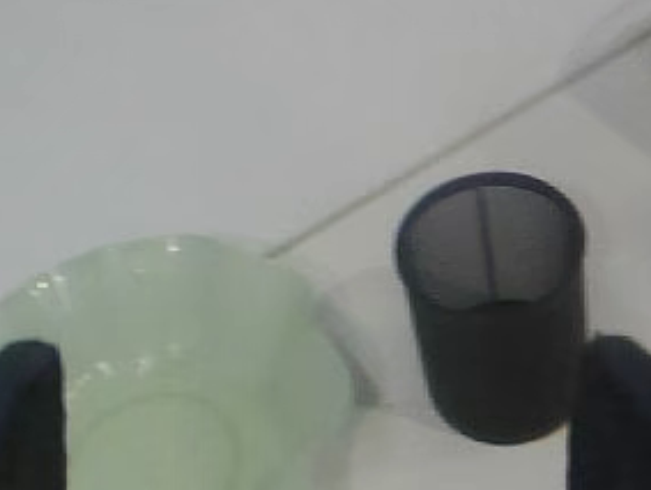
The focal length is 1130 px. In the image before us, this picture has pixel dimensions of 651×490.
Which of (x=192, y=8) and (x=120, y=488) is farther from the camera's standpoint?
(x=192, y=8)

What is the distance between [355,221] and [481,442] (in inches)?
6.20

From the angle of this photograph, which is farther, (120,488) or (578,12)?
(578,12)

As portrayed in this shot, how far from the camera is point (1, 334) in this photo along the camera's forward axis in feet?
1.922

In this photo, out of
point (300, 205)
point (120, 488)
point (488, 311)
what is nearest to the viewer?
point (488, 311)

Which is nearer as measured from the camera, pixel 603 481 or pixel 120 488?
pixel 603 481

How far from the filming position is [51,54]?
81.1cm

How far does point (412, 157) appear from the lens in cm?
67.6

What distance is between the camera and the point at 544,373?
511mm

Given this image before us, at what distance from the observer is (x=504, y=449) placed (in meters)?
0.546

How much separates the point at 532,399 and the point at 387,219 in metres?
0.162

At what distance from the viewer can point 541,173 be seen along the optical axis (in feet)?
2.134

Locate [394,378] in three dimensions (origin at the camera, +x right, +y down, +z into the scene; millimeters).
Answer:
(35, 66, 581)

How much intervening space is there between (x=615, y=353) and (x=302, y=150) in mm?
586

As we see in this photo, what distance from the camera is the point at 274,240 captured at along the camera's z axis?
2.147 feet

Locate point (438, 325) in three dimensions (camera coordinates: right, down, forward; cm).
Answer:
(4.8, 3.4, 49.3)

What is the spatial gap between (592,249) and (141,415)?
25.1cm

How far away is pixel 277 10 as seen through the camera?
79.1 centimetres

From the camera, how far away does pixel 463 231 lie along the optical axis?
54.3 centimetres

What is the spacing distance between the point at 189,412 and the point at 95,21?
14.18 inches

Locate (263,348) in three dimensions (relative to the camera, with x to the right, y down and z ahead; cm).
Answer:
(-3.2, 5.2, 58.1)

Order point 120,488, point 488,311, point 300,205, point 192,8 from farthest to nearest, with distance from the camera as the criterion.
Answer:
1. point 192,8
2. point 300,205
3. point 120,488
4. point 488,311

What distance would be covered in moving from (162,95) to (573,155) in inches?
10.94
